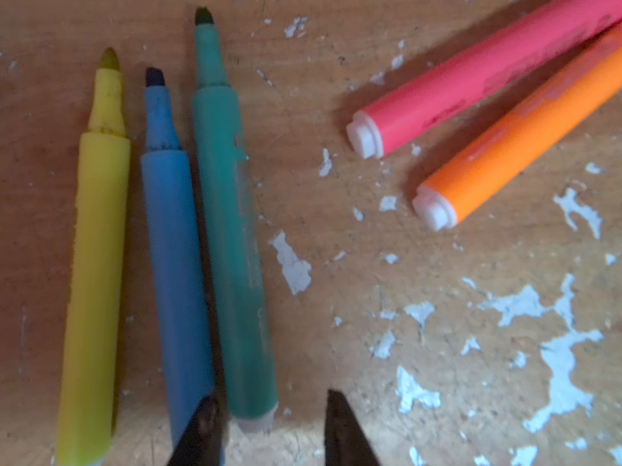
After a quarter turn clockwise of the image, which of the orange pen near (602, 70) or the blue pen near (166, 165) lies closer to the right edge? The orange pen.
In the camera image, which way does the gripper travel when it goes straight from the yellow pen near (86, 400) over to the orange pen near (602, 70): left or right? Right.
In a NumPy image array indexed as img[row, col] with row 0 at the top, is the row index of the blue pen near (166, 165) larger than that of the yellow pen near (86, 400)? No.
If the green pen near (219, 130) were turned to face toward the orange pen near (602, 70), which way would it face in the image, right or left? Right.
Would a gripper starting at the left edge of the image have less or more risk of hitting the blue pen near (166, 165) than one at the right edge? More.
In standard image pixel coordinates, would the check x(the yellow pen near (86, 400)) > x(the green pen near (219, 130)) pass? No.
